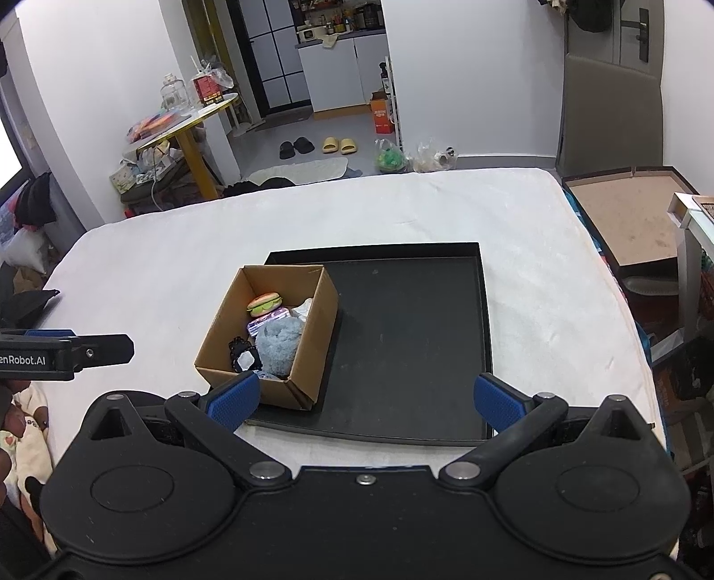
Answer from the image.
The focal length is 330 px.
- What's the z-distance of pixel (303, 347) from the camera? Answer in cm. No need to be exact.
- It's 39 centimetres away.
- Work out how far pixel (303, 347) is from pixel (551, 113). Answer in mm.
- It's about 1713 millimetres.
